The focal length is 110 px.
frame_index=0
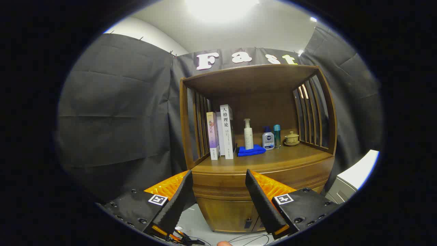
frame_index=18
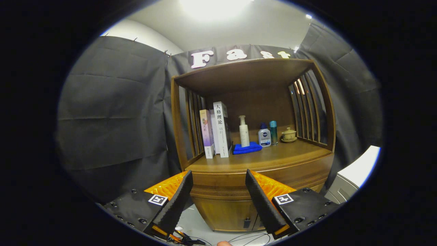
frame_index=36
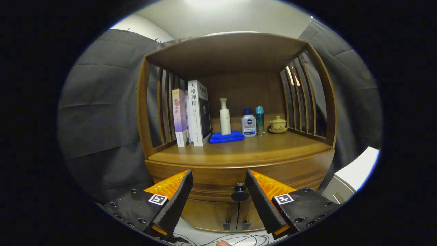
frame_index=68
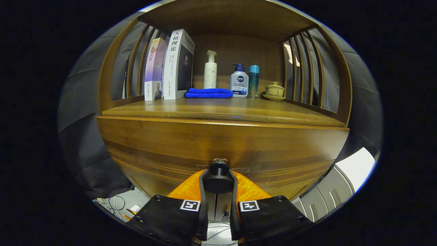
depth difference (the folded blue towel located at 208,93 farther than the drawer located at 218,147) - 16.1 cm
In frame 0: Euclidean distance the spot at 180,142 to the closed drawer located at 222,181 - 65.9 cm
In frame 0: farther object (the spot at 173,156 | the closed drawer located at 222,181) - the spot at 173,156
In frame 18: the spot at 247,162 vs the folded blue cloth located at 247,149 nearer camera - the spot at 247,162
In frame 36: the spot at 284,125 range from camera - 44.5 cm
